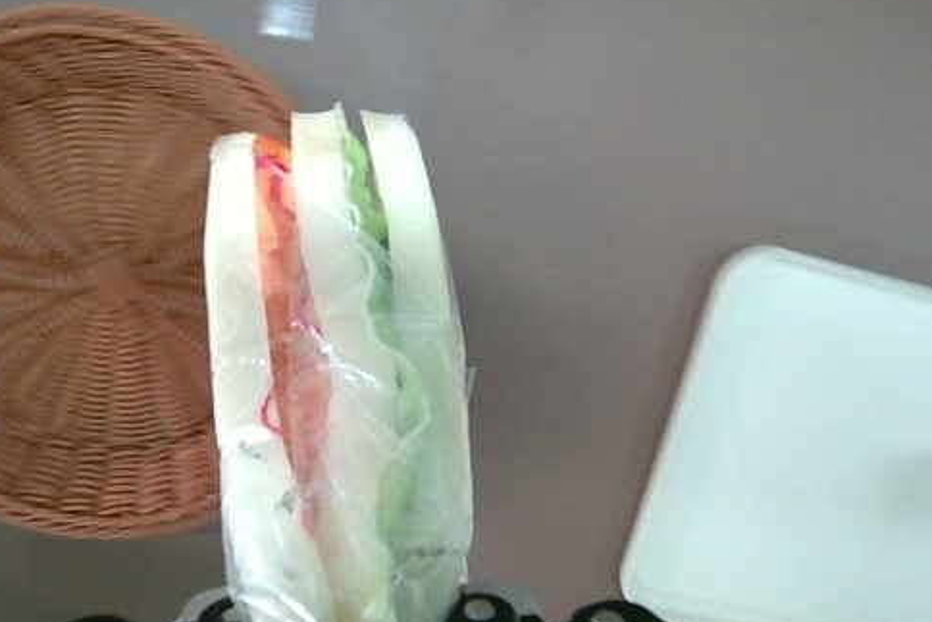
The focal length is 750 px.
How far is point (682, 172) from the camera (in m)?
0.47
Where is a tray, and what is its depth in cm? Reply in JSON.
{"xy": [830, 476], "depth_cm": 50.7}
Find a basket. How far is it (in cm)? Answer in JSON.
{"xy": [4, 285], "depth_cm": 44.1}
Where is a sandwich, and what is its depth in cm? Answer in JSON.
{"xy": [339, 440], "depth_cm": 12.2}
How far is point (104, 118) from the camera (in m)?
0.43
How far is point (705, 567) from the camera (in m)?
0.51
